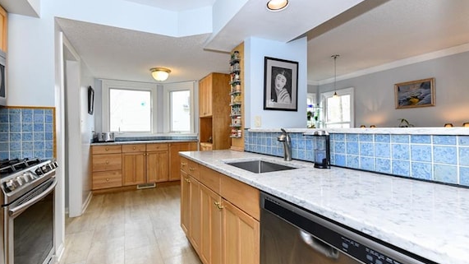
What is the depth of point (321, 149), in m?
1.394
